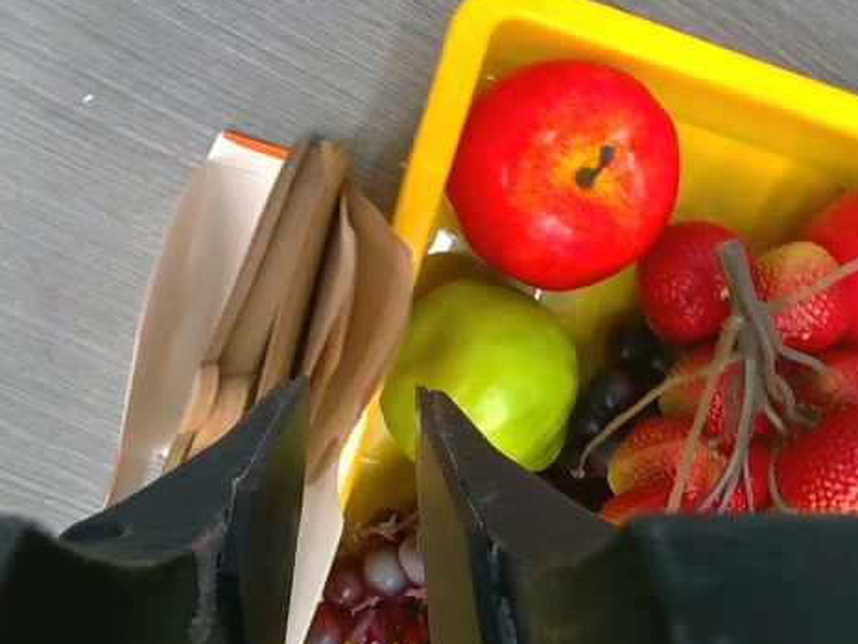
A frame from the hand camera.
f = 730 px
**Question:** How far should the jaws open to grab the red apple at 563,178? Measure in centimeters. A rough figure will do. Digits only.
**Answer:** 7

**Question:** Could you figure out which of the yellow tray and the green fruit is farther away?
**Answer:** yellow tray

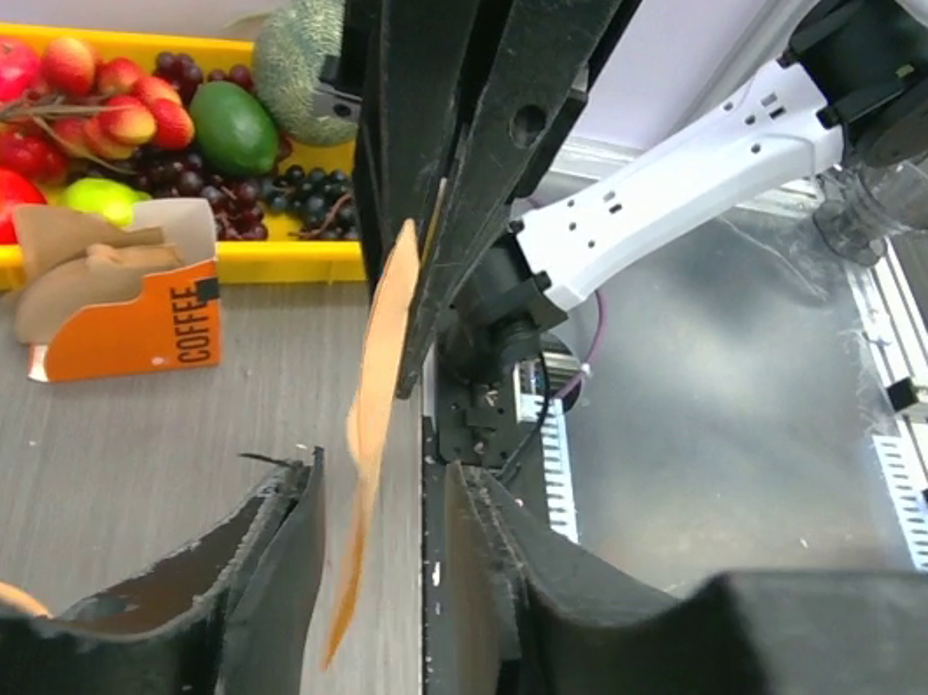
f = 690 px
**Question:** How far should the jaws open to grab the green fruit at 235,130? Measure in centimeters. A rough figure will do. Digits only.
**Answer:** 6

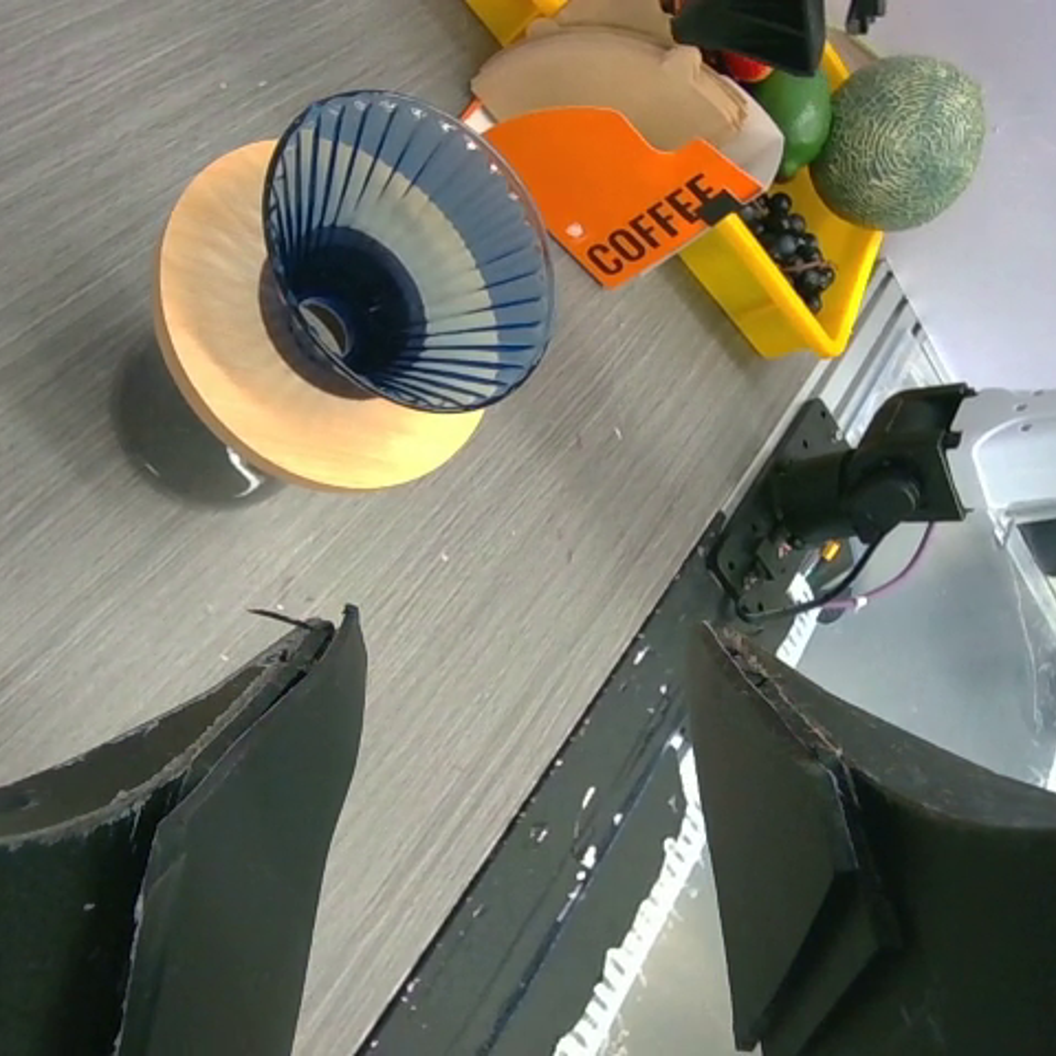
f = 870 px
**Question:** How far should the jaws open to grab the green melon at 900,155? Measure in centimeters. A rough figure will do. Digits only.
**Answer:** 11

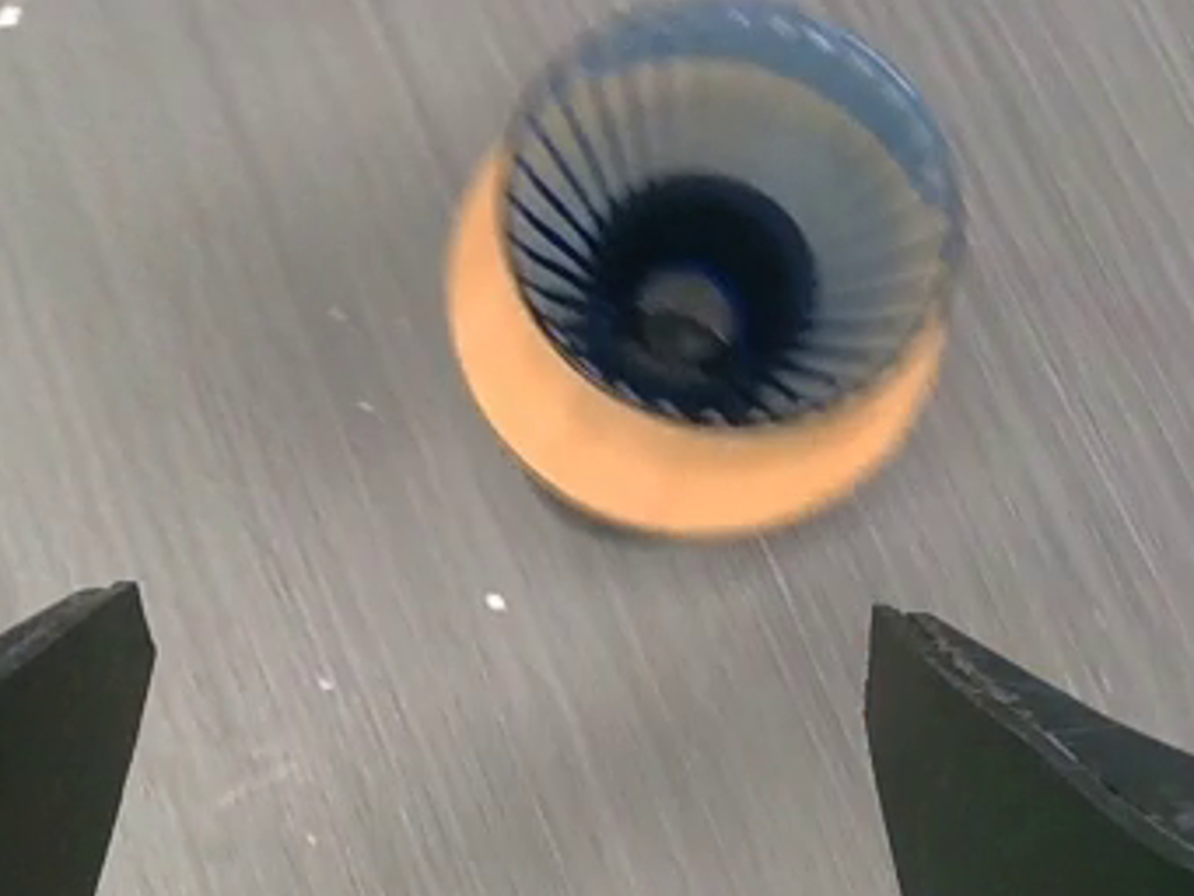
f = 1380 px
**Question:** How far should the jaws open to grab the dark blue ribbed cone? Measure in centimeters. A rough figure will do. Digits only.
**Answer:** 10

